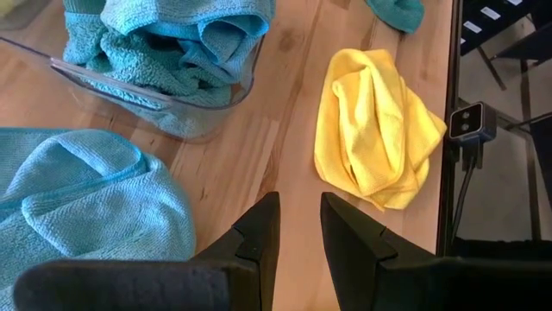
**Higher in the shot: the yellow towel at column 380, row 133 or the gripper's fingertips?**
The yellow towel at column 380, row 133 is higher in the shot.

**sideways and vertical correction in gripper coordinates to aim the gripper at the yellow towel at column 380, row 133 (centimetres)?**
It's 10.9 centimetres to the right and 2.9 centimetres down.

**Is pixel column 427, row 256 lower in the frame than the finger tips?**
Yes.

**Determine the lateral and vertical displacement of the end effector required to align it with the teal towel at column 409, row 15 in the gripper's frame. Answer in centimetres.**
The alignment correction needed for the teal towel at column 409, row 15 in the gripper's frame is 18.3 centimetres to the right and 11.3 centimetres up.

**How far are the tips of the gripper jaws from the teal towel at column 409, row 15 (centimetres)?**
Something like 42.1 centimetres.

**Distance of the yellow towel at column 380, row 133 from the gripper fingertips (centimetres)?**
It measures 24.9 centimetres.

